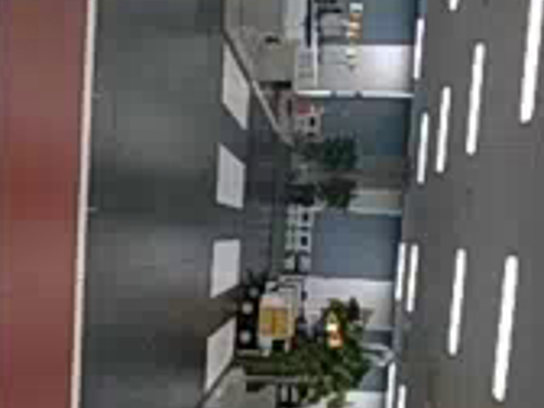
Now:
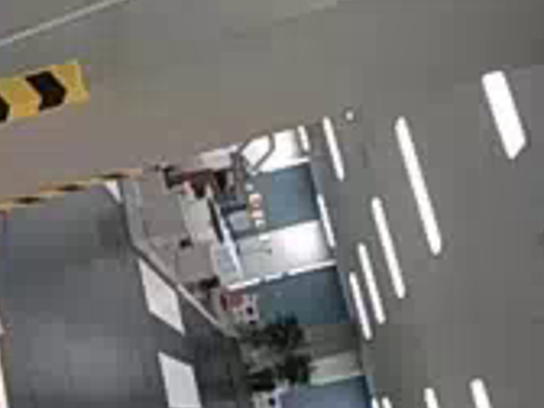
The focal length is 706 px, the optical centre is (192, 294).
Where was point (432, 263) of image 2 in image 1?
[515, 131]
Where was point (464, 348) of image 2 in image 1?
[512, 222]
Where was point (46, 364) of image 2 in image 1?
[126, 134]
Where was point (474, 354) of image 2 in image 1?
[519, 231]
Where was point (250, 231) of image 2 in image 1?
[338, 39]
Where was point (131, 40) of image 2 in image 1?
out of view
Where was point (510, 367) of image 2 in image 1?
out of view
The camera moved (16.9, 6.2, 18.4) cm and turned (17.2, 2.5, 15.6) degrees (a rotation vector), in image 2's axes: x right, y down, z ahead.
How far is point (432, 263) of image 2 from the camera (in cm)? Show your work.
Same point in image 1: (515, 131)
Lens distortion: small
Corrected for the turn = (515, 131) rotated by (-17.2, -2.5, -15.6) degrees = (443, 272)
Shift in x = 443 - 432 = 11 px
Pixels from centre = 443 - 192 = 251 px
Depth = (focal length * move right - pixels from centre * move ahead) / shift = (706 * 16.9 - 251 * 18.4) / 11 = (11931.4 - 4618.4) / 11 = 7313 / 11 = 664.8 cm
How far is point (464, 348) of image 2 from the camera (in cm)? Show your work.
Same point in image 1: (512, 222)
Lens distortion: small
Corrected for the turn = (512, 222) rotated by (-17.2, -2.5, -15.6) degrees = (473, 354)
Shift in x = 473 - 464 = 9 px, too small to triangulate
Estimated depth ≈ 614.0 cm
